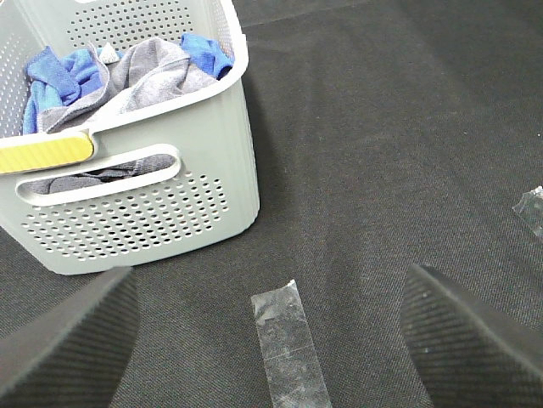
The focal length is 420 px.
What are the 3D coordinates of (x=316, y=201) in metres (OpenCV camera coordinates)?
(0.052, 0.017, 0.462)

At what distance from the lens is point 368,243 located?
0.421 meters

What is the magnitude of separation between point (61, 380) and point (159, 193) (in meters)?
0.277

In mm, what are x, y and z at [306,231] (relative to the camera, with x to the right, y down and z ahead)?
(38, 48, 437)

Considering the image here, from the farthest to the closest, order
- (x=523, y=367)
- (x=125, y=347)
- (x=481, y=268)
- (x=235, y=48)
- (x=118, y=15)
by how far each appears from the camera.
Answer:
(x=118, y=15)
(x=481, y=268)
(x=235, y=48)
(x=125, y=347)
(x=523, y=367)

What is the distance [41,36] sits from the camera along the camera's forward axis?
1.836 feet

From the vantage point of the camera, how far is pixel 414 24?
0.677 meters

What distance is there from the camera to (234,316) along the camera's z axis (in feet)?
1.261

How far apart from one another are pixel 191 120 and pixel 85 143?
72mm

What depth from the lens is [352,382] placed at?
33.9cm

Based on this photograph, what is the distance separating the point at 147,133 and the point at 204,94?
1.91 inches

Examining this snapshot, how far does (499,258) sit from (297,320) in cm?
19.9

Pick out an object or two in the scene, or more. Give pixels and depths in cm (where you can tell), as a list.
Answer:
- yellow label [42, 153]: 28.0 cm
- slate-grey towel [148, 71]
- brighter blue cloth [59, 81]: 50.0 cm
- grey perforated basket [170, 205]: 36.5 cm

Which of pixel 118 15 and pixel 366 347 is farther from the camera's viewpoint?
pixel 118 15

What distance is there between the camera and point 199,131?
1.029ft

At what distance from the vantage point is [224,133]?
0.329 metres

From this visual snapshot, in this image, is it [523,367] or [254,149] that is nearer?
[523,367]

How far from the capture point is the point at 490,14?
26.55 inches
